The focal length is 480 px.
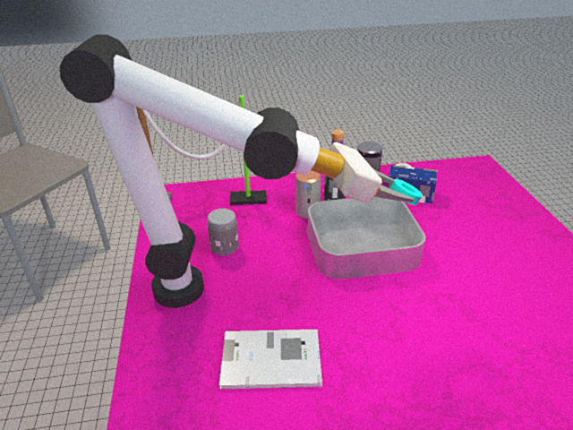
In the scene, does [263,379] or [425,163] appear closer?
[263,379]

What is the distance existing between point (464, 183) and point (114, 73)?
1.071 m

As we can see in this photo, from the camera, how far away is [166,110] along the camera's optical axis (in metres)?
0.778

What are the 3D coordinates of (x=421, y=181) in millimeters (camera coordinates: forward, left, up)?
(1337, -373, 93)

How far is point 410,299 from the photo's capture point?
3.483ft

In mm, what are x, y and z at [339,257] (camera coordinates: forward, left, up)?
(1081, -119, -95)

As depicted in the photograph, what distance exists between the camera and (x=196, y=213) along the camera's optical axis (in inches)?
52.90

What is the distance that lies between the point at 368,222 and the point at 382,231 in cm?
5.1

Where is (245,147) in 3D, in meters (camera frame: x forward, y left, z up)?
(0.753, 0.063, 0.105)

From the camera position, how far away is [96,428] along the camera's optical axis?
1549 mm

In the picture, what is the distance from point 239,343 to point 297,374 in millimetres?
136

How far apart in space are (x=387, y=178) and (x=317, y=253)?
29.4cm

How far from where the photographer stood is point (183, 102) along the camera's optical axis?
2.523 ft

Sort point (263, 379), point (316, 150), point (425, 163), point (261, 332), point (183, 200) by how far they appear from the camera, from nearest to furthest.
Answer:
point (316, 150)
point (263, 379)
point (261, 332)
point (183, 200)
point (425, 163)

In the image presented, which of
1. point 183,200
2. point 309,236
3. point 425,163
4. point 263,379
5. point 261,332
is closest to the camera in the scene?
point 263,379

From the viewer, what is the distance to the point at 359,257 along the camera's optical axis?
108.8 centimetres

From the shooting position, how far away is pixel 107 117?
2.692 ft

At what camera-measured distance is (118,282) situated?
210.7cm

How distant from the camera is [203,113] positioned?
76.8cm

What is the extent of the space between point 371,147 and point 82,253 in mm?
1529

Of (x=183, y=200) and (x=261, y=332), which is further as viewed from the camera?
(x=183, y=200)

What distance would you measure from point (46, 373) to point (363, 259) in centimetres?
129.5

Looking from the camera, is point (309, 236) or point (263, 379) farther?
point (309, 236)
